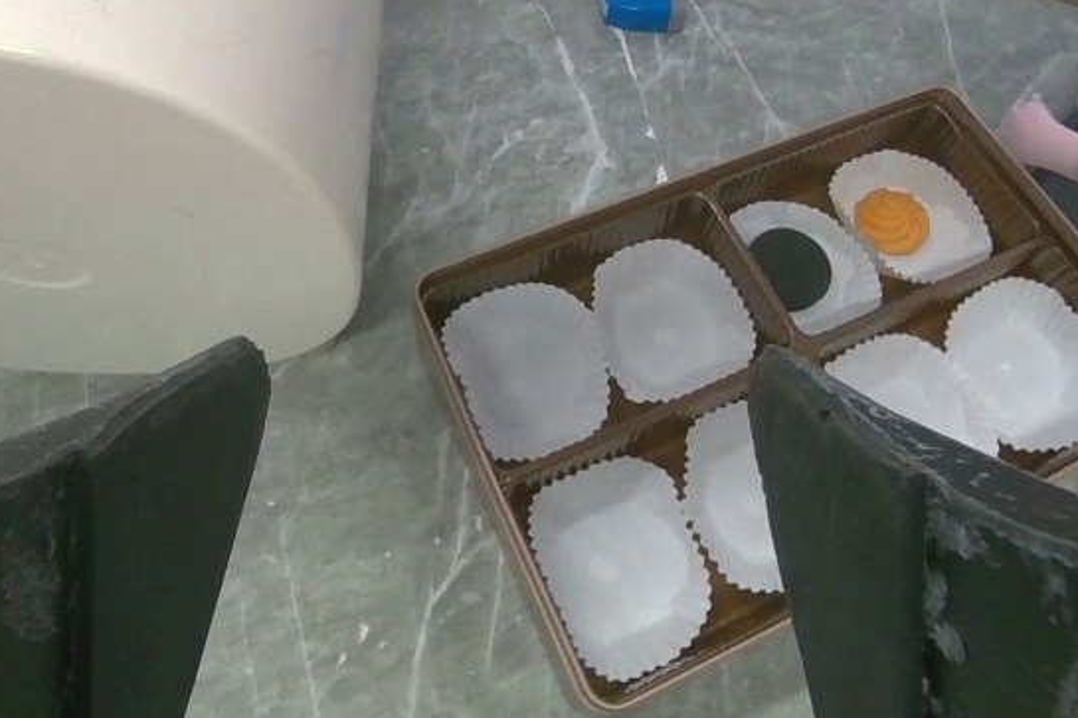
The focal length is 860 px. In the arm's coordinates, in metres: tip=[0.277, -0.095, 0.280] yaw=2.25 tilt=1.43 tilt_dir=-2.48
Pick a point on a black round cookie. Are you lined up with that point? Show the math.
Black round cookie: pixel (790, 254)
Spot straight below the gripper: (470, 605)
Error right in the picture ≈ 0.162 m
Error up in the picture ≈ 0.178 m
Picture right, in the arm's axes = (cos(yaw), sin(yaw)) = (cos(2.25), sin(2.25)) = (-0.628, 0.778)
Picture up, in the arm's axes = (-sin(yaw), cos(yaw)) = (-0.778, -0.628)
Move = error right × picture right + error up × picture up = 0.162 × (-0.628, 0.778) + 0.178 × (-0.778, -0.628) = (-0.240, 0.014) m
New position = tip + move = (0.277, -0.095) + (-0.240, 0.014) = (0.037, -0.081) m
Distance to move = √((-0.240)² + 0.014²) = 0.240 m
Lined up (within 0.02 m)? 0.240 ≥ 0.02, so no
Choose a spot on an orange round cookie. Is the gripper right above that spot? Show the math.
Orange round cookie: pixel (895, 220)
Spot straight below the gripper: (470, 605)
Error right in the picture ≈ 0.224 m
Error up in the picture ≈ 0.201 m
Picture right, in the arm's axes = (cos(yaw), sin(yaw)) = (cos(2.25), sin(2.25)) = (-0.628, 0.778)
Picture up, in the arm's axes = (-sin(yaw), cos(yaw)) = (-0.778, -0.628)
Move = error right × picture right + error up × picture up = 0.224 × (-0.628, 0.778) + 0.201 × (-0.778, -0.628) = (-0.297, 0.048) m
New position = tip + move = (0.277, -0.095) + (-0.297, 0.048) = (-0.020, -0.047) m
Distance to move = √((-0.297)² + 0.048²) = 0.301 m
Lined up (within 0.02 m)? 0.301 ≥ 0.02, so no
